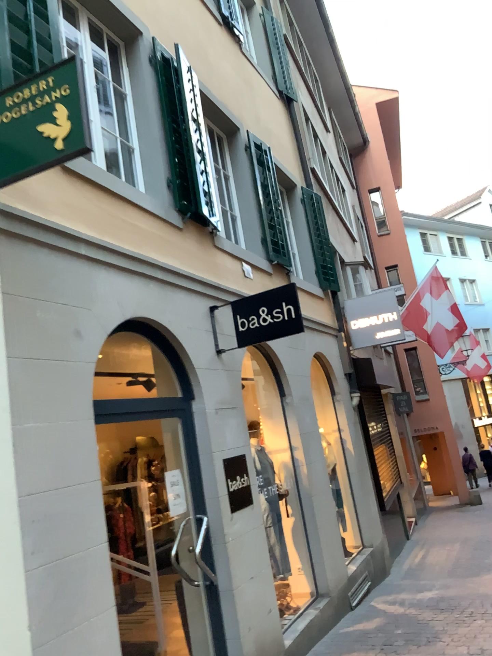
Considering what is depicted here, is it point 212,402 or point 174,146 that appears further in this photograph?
point 174,146

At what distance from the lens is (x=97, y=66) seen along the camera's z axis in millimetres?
4465

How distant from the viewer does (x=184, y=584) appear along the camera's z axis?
4.20 meters

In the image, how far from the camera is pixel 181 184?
4.66 m

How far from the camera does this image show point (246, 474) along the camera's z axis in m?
4.44

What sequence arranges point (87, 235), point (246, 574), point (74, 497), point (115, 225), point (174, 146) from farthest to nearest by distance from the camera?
point (174, 146) → point (246, 574) → point (115, 225) → point (87, 235) → point (74, 497)

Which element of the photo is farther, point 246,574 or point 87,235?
point 246,574

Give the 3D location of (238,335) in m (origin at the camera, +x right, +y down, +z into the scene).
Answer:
(-0.05, 0.12, 4.50)

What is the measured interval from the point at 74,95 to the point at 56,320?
1.15 m

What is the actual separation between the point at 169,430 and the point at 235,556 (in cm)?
105

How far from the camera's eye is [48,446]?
267 centimetres

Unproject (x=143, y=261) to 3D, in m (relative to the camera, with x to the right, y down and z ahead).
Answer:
(-0.71, -0.42, 3.83)

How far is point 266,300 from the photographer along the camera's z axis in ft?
15.1

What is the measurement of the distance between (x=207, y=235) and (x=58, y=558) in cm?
301

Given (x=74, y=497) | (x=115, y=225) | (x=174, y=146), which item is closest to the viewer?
(x=74, y=497)

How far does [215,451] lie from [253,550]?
80 cm

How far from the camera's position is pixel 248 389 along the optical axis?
493 cm

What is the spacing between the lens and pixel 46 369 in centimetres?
278

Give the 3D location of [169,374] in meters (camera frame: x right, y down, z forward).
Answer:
(-0.58, 0.41, 4.23)

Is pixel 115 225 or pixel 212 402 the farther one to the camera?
pixel 212 402

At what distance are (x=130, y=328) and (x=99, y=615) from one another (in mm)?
1724

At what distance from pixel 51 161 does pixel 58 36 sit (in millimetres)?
1380

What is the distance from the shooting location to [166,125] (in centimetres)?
475
